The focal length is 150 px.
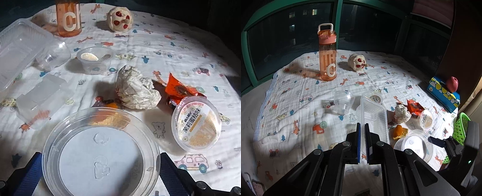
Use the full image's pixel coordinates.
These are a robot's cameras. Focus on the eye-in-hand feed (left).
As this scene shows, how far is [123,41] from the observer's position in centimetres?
38.8

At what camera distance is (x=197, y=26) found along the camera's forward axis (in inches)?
26.16

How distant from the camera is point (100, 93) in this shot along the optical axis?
0.760 ft

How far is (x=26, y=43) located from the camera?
13.4 centimetres

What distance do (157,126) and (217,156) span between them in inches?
4.11

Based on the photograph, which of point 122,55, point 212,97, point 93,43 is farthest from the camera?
point 93,43

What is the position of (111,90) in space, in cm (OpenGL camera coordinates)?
(-1.5, 1.2, -23.9)

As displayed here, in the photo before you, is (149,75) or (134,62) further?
(134,62)

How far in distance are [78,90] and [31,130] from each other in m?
0.099

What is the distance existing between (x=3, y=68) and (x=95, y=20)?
504mm

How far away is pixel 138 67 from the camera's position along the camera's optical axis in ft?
0.984

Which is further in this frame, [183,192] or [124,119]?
[124,119]

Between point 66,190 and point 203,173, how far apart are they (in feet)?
0.527

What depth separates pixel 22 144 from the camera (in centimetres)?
15.1

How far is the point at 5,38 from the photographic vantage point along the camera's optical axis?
11.8cm

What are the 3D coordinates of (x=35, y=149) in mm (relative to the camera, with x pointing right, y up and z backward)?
(-102, -61, -150)

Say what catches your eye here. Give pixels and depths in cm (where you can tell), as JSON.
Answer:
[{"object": "clear lid", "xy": [42, 100]}, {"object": "orange wrapper", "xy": [178, 90], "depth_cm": 21.7}, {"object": "plush toy", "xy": [120, 17], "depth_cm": 39.6}, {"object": "crumpled paper ball", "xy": [135, 92], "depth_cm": 17.8}, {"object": "orange bottle", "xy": [68, 13], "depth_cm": 34.5}, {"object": "labelled small tub", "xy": [195, 126], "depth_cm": 16.5}]

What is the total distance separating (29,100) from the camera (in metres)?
0.176
